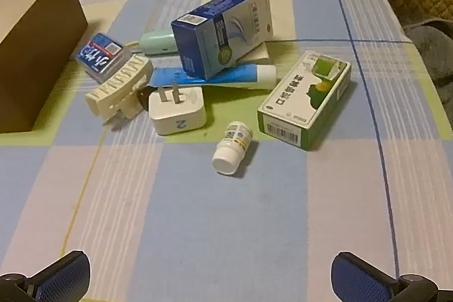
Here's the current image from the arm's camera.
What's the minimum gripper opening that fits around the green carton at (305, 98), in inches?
2.5 inches.
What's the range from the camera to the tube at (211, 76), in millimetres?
399 millimetres.
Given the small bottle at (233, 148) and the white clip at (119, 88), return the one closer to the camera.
The small bottle.
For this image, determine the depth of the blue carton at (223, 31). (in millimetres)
380 millimetres.
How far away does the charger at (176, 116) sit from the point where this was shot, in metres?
0.384 metres.
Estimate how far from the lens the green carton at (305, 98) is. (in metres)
0.362 metres.
